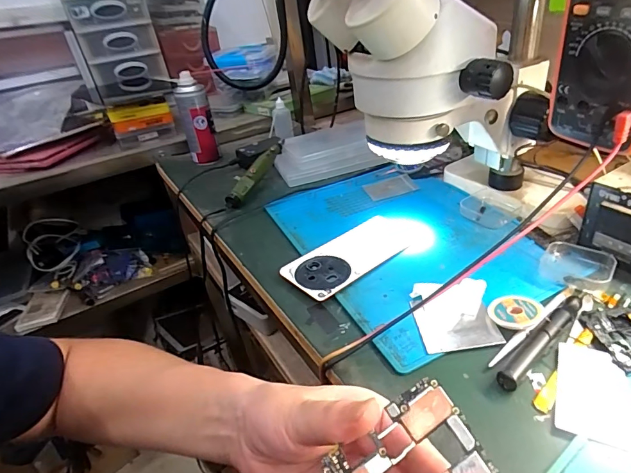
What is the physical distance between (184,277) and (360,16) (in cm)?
74.6

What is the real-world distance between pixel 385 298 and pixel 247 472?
0.666ft

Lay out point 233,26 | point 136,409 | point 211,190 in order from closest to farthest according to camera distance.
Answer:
point 136,409, point 211,190, point 233,26

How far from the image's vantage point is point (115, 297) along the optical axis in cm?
90.1

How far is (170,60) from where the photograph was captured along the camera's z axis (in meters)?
1.09

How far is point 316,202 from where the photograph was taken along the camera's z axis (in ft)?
1.99

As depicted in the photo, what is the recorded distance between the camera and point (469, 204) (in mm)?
515

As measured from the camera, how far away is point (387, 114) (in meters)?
0.37

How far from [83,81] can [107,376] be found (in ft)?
2.94

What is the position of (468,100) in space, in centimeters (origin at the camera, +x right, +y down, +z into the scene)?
(14.2, -12.6, 36.6)

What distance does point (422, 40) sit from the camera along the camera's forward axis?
0.32 meters

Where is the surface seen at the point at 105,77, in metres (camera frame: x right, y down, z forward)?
(-0.468, -0.358, 0.980)

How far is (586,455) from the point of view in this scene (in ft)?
0.82

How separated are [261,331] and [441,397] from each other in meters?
0.43

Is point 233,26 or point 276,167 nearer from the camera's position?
point 276,167

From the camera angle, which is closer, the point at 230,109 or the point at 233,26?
the point at 230,109

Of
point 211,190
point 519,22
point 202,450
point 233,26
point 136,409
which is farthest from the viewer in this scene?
point 233,26

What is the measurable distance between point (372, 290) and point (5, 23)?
103.0cm

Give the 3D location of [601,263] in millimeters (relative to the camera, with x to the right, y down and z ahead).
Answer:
(296, 28, 397)

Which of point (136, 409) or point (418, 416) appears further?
point (136, 409)

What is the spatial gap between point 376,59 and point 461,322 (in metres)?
0.24

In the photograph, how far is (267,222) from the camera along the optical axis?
1.865 feet

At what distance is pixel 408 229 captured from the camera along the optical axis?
48.0 cm
